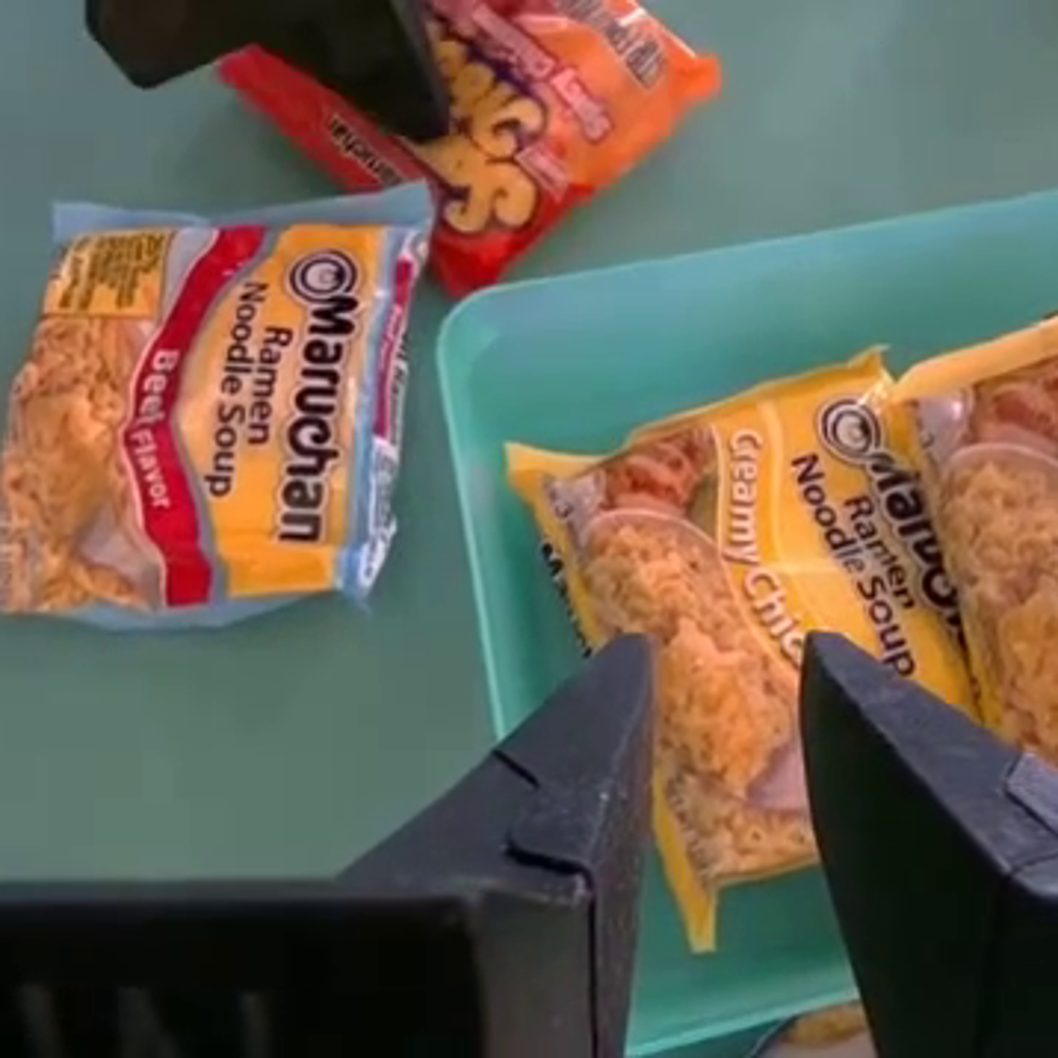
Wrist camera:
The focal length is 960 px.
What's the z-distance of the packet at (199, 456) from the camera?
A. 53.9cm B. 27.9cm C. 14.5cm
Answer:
B.
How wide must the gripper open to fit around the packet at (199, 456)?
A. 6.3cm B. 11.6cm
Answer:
B.
